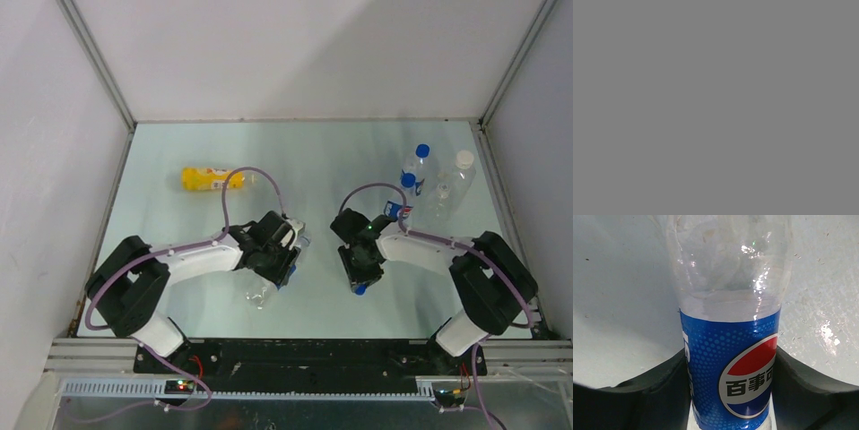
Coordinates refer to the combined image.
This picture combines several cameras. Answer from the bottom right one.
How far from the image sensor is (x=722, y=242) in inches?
4.37

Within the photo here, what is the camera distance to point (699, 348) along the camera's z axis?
97 millimetres

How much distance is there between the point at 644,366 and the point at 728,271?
10.3 cm

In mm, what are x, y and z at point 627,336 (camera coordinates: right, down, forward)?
(-64, 10, 147)

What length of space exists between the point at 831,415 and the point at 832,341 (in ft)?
0.438

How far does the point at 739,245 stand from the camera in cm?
11.2

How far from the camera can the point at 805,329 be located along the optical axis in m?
0.153

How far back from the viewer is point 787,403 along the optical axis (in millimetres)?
85

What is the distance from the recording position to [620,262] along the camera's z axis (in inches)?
4.86

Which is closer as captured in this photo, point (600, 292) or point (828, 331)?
point (600, 292)

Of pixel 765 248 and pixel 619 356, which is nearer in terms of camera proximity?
pixel 765 248

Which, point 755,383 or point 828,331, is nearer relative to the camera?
point 755,383

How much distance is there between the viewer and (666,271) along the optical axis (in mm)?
127

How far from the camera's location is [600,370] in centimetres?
15.9

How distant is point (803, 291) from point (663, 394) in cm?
11.7

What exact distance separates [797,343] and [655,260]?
12.6cm

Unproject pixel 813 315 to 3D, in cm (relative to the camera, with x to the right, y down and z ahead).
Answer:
(7.9, -0.6, 14.8)
